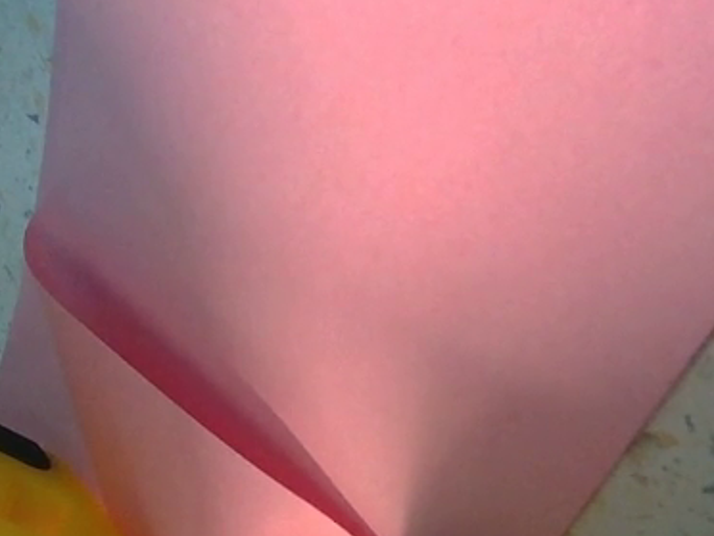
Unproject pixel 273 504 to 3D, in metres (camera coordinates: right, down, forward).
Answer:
(-0.012, 0.034, 0.105)

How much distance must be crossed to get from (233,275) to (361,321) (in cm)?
2.2

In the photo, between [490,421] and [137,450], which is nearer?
[490,421]

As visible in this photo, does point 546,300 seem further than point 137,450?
No

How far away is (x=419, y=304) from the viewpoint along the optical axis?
8.3 cm

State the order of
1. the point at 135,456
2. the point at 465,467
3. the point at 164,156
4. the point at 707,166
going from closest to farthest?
the point at 707,166, the point at 465,467, the point at 164,156, the point at 135,456

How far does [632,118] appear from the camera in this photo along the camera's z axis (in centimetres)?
6.4

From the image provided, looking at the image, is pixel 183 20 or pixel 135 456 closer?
pixel 183 20

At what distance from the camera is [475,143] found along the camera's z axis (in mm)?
74

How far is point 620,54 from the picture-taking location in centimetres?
6.4

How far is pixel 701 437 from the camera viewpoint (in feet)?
0.216

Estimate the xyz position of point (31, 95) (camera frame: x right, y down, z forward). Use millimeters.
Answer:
(-50, -26, 121)

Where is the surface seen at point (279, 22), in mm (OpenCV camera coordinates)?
(-9, -27, 86)

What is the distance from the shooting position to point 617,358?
0.227 ft

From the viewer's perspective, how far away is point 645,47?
0.062m

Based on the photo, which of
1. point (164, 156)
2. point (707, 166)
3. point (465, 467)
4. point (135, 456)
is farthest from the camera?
point (135, 456)

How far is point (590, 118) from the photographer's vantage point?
66 mm

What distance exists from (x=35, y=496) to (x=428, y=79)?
0.088 meters

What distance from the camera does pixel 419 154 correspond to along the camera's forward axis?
79 mm

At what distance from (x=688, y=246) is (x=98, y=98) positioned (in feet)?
0.273

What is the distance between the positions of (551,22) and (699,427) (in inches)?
1.52

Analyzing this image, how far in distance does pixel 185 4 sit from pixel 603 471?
0.073 m
